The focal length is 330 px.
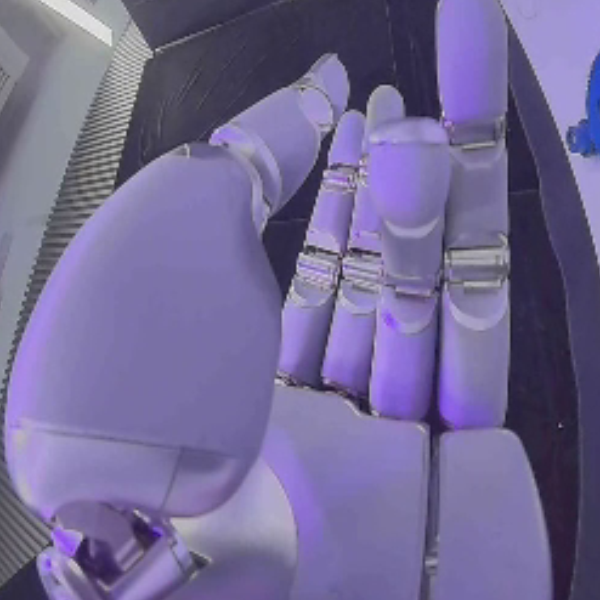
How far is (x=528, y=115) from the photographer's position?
24.3cm

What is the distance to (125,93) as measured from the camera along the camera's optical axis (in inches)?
53.32

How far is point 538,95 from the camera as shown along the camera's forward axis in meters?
0.220

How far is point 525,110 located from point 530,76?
0.090ft

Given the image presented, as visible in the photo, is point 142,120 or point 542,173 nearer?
point 542,173

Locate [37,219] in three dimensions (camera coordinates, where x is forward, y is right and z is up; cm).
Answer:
(130.1, -131.0, 25.3)

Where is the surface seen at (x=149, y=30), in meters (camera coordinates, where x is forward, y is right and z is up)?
(1.183, -0.690, 0.974)

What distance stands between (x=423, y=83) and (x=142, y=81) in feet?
4.255

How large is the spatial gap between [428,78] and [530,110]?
619mm

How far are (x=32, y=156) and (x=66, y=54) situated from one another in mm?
664

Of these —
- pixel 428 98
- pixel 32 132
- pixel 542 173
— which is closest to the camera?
pixel 542 173

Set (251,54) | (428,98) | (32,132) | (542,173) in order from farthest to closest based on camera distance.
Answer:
(32,132)
(251,54)
(428,98)
(542,173)

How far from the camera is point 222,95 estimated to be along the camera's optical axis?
1.051m

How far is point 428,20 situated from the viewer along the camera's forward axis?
793mm

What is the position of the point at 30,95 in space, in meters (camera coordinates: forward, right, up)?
(1.321, -1.561, 0.863)

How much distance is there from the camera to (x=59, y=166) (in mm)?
1403

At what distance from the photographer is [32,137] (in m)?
1.324

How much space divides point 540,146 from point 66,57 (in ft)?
7.768

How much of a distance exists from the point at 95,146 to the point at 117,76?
1.359 ft

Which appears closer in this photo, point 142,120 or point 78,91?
point 142,120

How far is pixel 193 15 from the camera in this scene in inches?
44.42

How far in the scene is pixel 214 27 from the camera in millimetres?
1186
